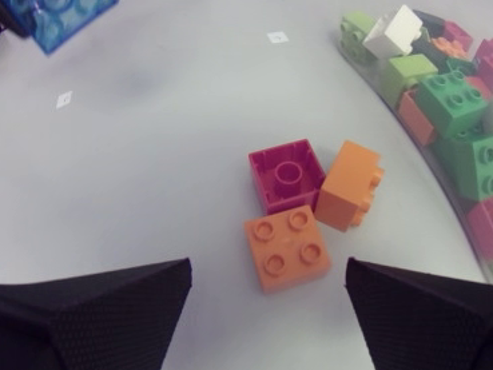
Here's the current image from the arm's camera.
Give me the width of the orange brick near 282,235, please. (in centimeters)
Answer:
3.1
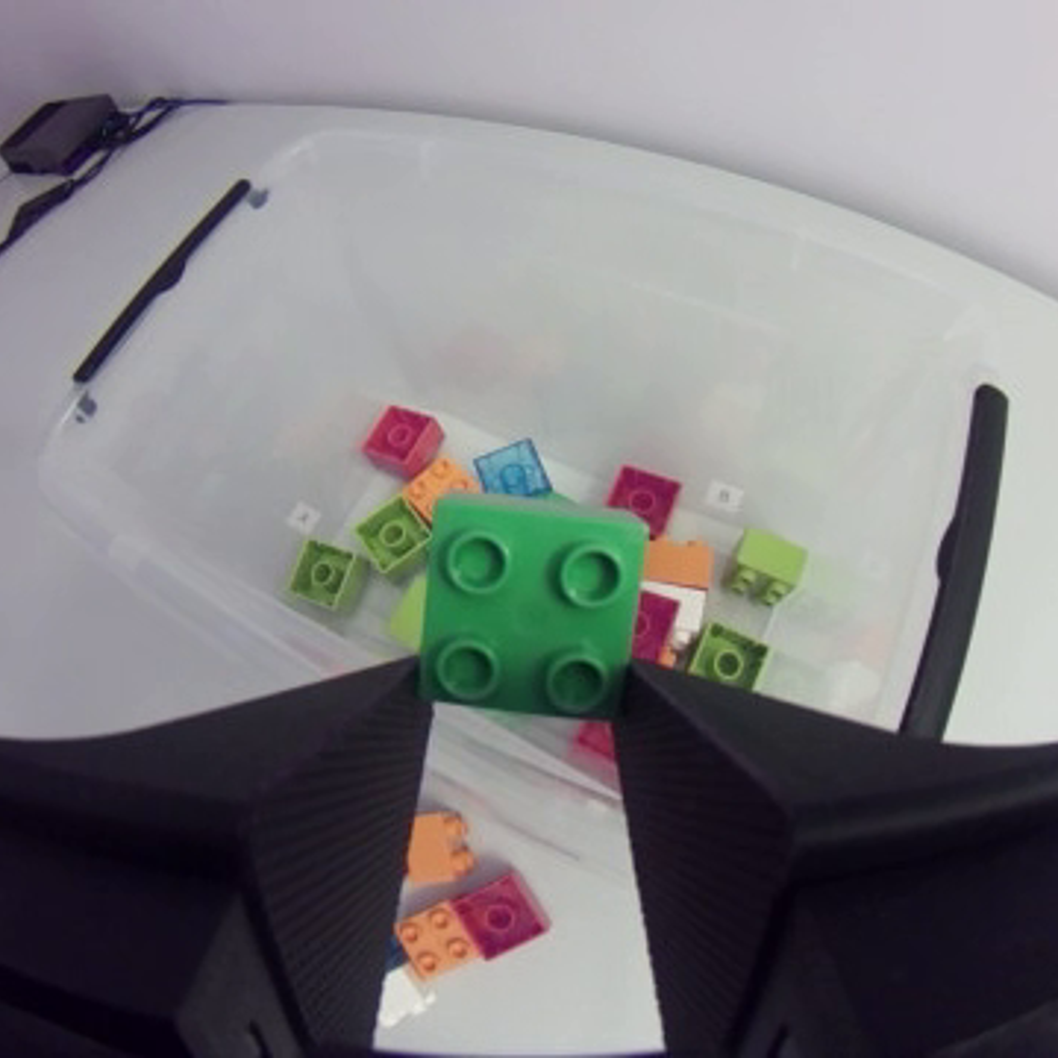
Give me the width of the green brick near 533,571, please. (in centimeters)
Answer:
2.9
